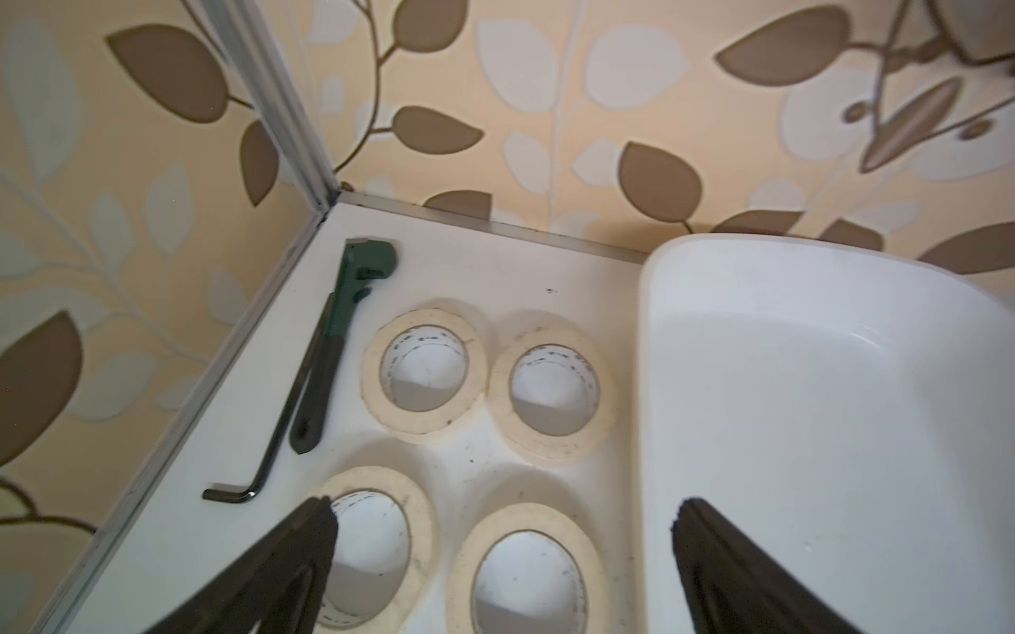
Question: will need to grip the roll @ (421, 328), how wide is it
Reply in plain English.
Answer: Something like 11.2 cm.

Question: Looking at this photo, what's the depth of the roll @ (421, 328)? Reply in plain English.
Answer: I'd say 34.6 cm.

